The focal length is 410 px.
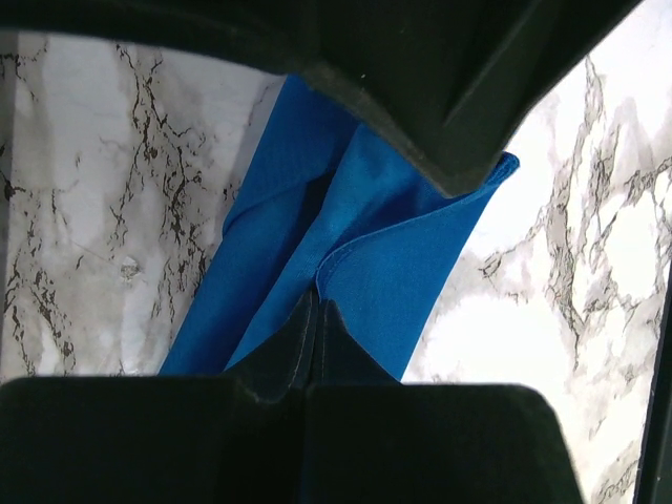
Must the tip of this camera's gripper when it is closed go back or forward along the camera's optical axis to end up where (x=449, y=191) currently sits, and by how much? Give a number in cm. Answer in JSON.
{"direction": "back", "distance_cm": 4.9}

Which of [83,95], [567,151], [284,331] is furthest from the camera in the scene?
[567,151]

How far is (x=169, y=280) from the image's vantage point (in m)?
0.15

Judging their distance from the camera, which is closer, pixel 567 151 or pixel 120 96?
pixel 120 96

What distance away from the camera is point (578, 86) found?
197 mm

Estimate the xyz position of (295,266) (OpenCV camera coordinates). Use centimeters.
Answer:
(-1.5, 0.3, 14.6)

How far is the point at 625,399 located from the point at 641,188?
11.8 centimetres

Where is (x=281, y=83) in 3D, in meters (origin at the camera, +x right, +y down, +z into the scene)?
(-0.021, -0.065, 0.152)

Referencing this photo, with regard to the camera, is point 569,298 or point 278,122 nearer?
point 278,122

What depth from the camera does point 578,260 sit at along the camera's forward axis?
0.21 metres

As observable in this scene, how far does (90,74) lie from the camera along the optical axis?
0.436 feet

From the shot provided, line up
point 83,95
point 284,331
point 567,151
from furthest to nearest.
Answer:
point 567,151
point 83,95
point 284,331

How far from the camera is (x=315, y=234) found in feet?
0.48

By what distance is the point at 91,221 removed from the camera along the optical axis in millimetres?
137

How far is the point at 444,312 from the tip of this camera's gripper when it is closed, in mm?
65

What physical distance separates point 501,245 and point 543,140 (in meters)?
0.05

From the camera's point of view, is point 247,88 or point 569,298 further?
point 569,298

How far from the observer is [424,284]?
168 mm

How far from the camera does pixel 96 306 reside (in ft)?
0.46

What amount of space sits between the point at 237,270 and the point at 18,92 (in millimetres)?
87

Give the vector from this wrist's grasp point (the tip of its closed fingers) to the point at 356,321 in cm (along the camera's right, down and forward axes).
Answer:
(1.3, 0.7, 1.2)

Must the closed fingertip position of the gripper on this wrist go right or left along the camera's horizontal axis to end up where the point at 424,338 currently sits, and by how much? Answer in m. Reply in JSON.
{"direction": "right", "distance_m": 0.045}

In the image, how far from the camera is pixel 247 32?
0.122 ft

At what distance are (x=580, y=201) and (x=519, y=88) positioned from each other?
148 millimetres

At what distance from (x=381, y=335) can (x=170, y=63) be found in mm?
126

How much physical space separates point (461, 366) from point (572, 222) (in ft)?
0.30

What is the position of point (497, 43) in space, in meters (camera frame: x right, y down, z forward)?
(0.025, -0.034, 0.064)
